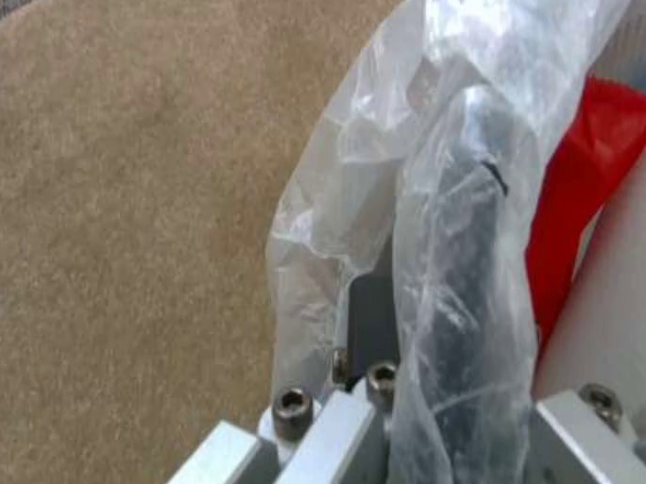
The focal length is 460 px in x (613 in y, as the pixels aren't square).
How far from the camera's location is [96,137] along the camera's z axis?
512 millimetres

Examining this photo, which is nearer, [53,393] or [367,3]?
[53,393]

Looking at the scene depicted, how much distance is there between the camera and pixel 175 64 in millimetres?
585

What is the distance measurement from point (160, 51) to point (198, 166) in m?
0.138

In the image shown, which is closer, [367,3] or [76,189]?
[76,189]

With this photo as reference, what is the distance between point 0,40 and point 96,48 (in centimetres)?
9.0

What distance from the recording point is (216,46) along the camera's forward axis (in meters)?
0.618

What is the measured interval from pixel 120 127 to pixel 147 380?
0.739 ft

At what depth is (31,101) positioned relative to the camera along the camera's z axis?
510 millimetres

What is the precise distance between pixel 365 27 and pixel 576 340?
2.102 feet

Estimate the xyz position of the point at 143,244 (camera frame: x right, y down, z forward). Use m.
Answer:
(-0.174, 0.003, 0.469)

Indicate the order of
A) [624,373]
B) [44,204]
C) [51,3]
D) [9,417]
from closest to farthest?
[624,373]
[9,417]
[44,204]
[51,3]

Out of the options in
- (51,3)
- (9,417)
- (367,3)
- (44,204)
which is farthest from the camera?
(367,3)

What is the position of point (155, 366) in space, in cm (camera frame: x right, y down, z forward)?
(-14.6, 8.3, 41.8)

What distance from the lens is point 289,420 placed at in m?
0.094

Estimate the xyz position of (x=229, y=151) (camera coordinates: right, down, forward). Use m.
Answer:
(-0.107, -0.078, 0.552)

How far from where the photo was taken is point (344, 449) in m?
0.078

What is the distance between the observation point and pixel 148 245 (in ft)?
1.538

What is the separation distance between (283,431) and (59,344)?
38.0 centimetres

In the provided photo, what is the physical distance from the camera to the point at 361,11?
2.431 feet

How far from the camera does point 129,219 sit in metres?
0.478

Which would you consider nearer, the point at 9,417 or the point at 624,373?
the point at 624,373

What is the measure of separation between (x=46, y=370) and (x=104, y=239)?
0.105 meters
